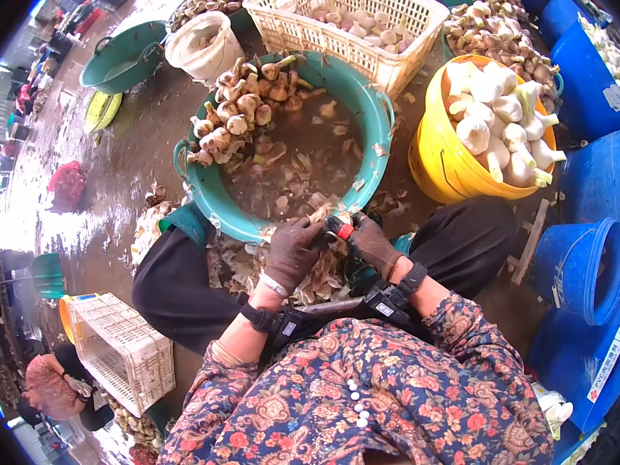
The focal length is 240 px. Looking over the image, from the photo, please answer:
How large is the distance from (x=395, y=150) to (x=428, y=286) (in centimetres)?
48.5

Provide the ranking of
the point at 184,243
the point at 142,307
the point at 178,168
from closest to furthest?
the point at 142,307 → the point at 184,243 → the point at 178,168

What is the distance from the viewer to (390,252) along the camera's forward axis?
13.21 inches

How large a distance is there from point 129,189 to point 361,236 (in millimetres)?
1079

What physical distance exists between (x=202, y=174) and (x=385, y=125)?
509 mm

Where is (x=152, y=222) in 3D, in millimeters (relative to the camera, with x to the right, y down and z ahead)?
(-544, -36, 698)

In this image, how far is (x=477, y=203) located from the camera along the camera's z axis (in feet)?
1.150

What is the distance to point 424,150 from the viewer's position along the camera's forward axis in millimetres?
479

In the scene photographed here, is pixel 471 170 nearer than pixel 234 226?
Yes

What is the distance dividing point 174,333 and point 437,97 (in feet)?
2.083

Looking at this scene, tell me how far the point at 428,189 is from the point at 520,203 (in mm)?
378

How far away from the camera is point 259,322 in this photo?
13.33 inches

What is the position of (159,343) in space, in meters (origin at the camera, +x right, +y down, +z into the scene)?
(-0.619, 0.450, 0.756)

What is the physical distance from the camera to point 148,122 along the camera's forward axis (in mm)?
851

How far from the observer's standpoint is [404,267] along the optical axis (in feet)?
1.067

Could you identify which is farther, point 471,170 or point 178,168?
point 178,168

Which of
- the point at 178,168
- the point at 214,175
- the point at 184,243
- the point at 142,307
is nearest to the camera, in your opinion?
the point at 142,307

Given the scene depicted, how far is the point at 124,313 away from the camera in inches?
33.04

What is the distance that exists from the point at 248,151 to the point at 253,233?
0.260 meters

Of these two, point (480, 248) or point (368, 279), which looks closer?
point (480, 248)

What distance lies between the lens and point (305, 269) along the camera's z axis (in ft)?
1.188

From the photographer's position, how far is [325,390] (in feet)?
0.624

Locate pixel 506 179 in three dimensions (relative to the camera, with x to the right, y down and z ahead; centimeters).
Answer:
(37.4, -10.4, 33.4)
